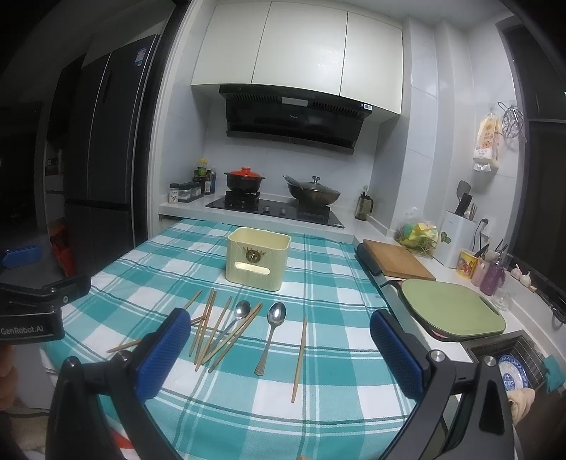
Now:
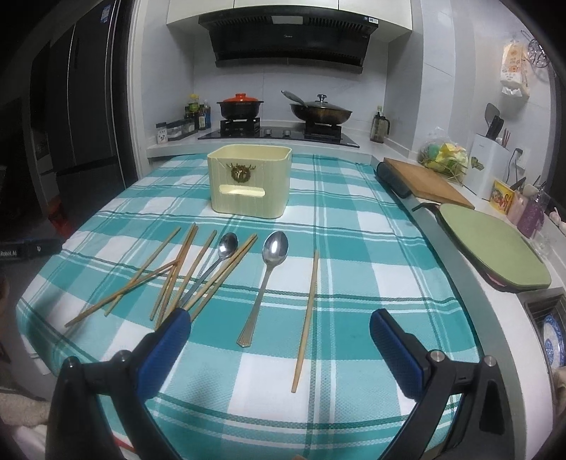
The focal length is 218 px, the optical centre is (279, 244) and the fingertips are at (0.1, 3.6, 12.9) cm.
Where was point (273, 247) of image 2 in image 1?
[275, 313]
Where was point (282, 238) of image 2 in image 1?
[282, 307]
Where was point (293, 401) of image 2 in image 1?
[292, 407]
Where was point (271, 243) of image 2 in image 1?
[274, 310]
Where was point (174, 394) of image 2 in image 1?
[213, 402]
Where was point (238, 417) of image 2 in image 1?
[258, 415]
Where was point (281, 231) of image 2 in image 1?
[281, 302]
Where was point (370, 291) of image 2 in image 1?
[342, 345]
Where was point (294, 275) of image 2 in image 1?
[290, 332]
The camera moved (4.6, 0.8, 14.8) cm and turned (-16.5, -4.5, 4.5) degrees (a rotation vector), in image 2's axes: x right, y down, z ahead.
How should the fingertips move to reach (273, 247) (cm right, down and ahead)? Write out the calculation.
Same point in image 1: (275, 313)
Lens distortion: small
Without the rotation = (275, 313) rotated by (16.5, 4.5, -4.5) degrees = (295, 248)
Parallax in x = 295 - 273 = 22 px
Pixels from centre = 295 - 279 = 16 px
Depth = (focal length * move right - pixels from centre * move ahead) / parallax = (218 * 4.6 - 16 * 14.8) / 22 = (1002.8 - 236.8) / 22 = 766 / 22 = 34.8 cm
Right of the camera = (x - centre x) * depth / focal length = (273 - 279) * 34.8 / 218 = -1.0 cm
Down from the camera = (y - centre y) * depth / focal length = (247 - 244) * 34.8 / 218 = 0.5 cm
Offset = (right, down, depth) - fingertips = (-1.0, 0.5, 34.8) - (0.1, 3.6, 12.9) = (-1.1, -3.1, 21.9) cm
Between the fingers? no
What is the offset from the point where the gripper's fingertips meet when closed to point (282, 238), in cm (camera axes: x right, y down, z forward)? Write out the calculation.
Same point in image 1: (282, 307)
Lens distortion: small
Without the rotation = (282, 307) rotated by (16.5, 4.5, -4.5) degrees = (301, 242)
Parallax in x = 301 - 282 = 19 px
Pixels from centre = 301 - 279 = 22 px
Depth = (focal length * move right - pixels from centre * move ahead) / parallax = (218 * 4.6 - 22 * 14.8) / 19 = (1002.8 - 325.6) / 19 = 677.2 / 19 = 35.6 cm
Right of the camera = (x - centre x) * depth / focal length = (282 - 279) * 35.6 / 218 = 0.5 cm
Down from the camera = (y - centre y) * depth / focal length = (238 - 244) * 35.6 / 218 = -1.0 cm
Offset = (right, down, depth) - fingertips = (0.5, -1.0, 35.6) - (0.1, 3.6, 12.9) = (0.4, -4.6, 22.7) cm
Between the fingers? no
